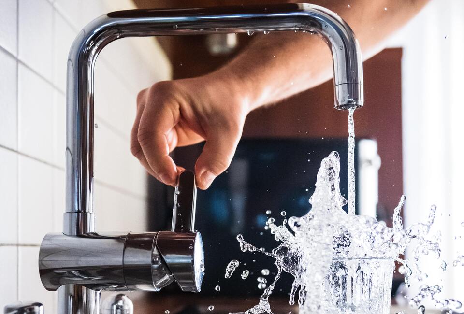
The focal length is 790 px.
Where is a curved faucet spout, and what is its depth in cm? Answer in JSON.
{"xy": [184, 25], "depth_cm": 65.7}
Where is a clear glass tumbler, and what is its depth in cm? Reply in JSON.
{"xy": [359, 286], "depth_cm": 67.6}
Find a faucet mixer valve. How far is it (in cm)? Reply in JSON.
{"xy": [130, 253], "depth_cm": 62.1}
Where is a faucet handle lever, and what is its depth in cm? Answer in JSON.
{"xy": [184, 203], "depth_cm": 69.4}
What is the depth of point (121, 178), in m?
0.864
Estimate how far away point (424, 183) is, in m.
0.857
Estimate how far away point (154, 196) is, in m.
0.859
